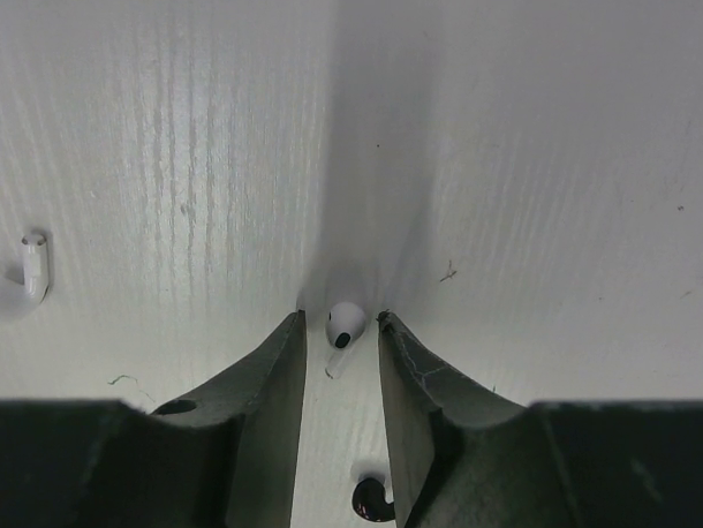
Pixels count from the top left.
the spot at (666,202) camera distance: 5.3 inches.
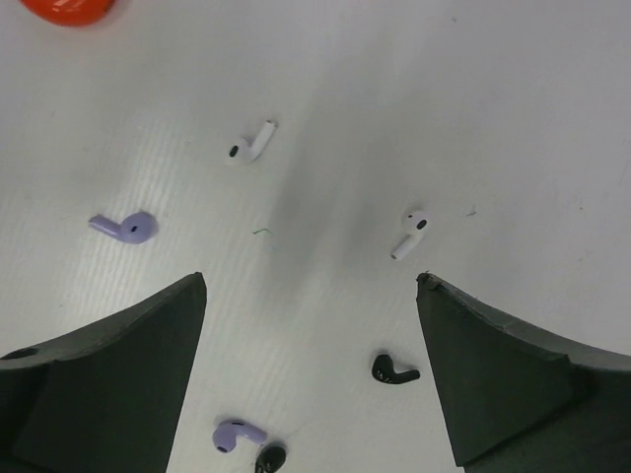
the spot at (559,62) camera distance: 8.6 inches.
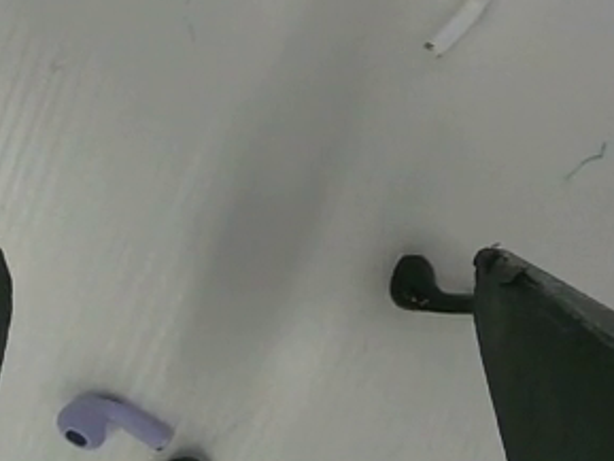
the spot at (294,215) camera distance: 9.8 inches.
